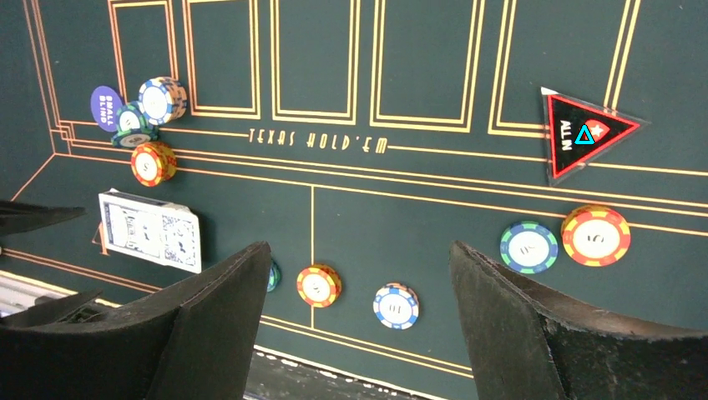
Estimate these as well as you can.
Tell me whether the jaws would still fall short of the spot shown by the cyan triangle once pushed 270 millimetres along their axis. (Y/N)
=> N
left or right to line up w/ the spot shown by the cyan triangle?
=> Relative to my fingers, the spot shown by the cyan triangle is on my right.
